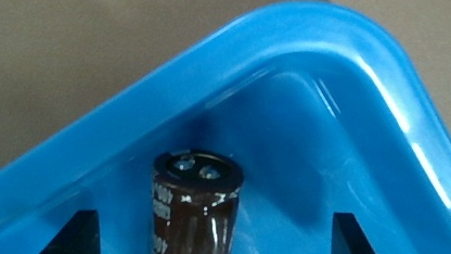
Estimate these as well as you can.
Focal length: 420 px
Prompt: lateral delta fingertips to the dark cylindrical capacitor near 196,185
Use inches.
Response: Left 0.1 inches

Prompt: Determine, in the wrist camera frame, whether the TCP must shift up or down to point straight at the dark cylindrical capacitor near 196,185.
Response: Up

Prompt: Please report the distance between the lens and the dark cylindrical capacitor near 196,185. Use inches.
Response: 4.9 inches

